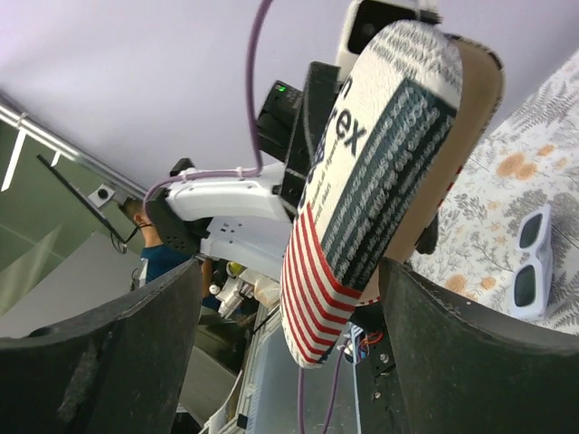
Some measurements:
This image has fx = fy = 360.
Question: Based on this photo, what's the distance between point [6, 300] and point [413, 378]?
a: 90.9 cm
b: 791.3 cm
c: 187.0 cm
d: 384.7 cm
Answer: d: 384.7 cm

Question: Work out whether point [413, 378] or point [491, 145] is the more distant one.
a: point [491, 145]
b: point [413, 378]
Answer: a: point [491, 145]

Question: I'm wondering how far point [491, 145] is from point [561, 270].
a: 31.3 cm
b: 9.0 cm
c: 16.8 cm
d: 4.9 cm
Answer: a: 31.3 cm

Question: In terms of distance to the camera, which is greater: point [299, 39] or point [61, 272]?
a: point [299, 39]
b: point [61, 272]
Answer: b: point [61, 272]

Question: Farther one, point [561, 270] or point [6, 300]?
a: point [6, 300]
b: point [561, 270]
Answer: a: point [6, 300]

Question: What distance separates point [61, 272] from point [299, 39]?
a: 113.4 cm
b: 248.6 cm
c: 51.8 cm
d: 544.7 cm
Answer: b: 248.6 cm

Question: Find the depth of point [336, 70].
a: 5.1 cm
b: 24.1 cm
c: 11.1 cm
d: 52.2 cm
Answer: b: 24.1 cm

